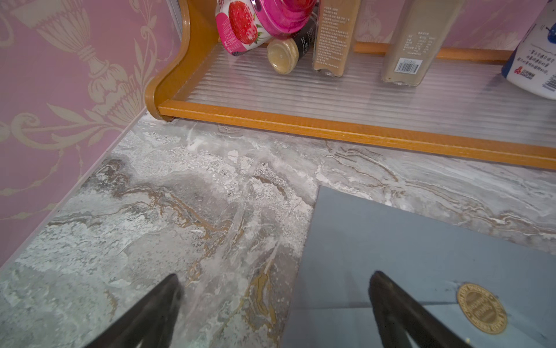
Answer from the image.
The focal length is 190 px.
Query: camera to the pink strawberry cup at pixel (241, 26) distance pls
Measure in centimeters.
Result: 21.9 cm
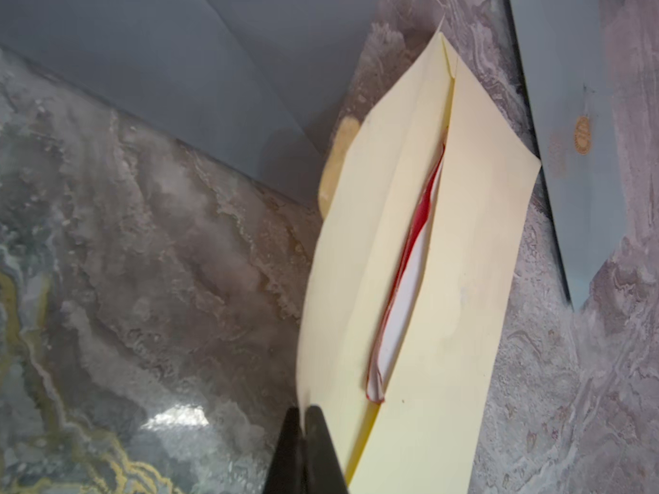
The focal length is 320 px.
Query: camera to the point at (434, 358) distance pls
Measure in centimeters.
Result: 17.9 cm
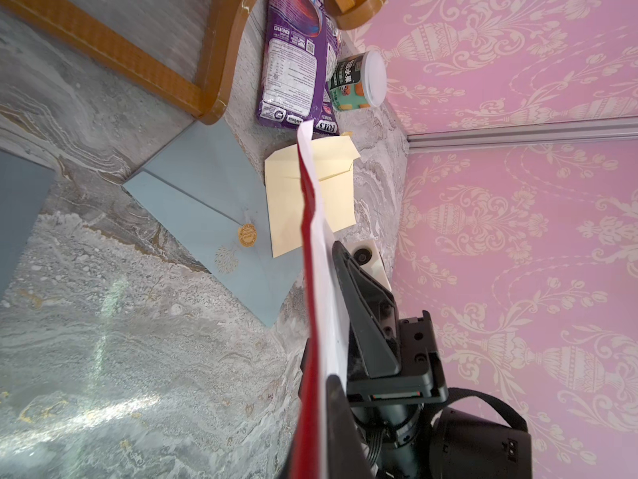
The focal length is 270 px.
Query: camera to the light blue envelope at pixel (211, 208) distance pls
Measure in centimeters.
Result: 26.5 cm
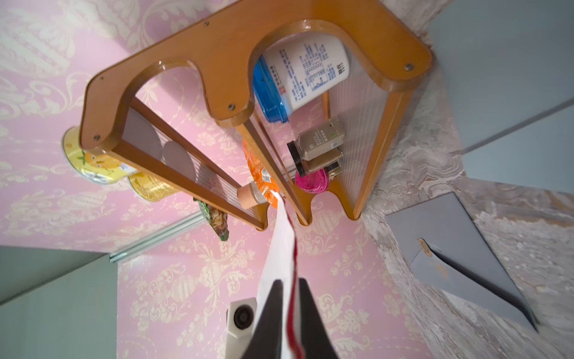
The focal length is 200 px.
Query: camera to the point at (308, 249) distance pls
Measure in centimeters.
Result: 68.3 cm
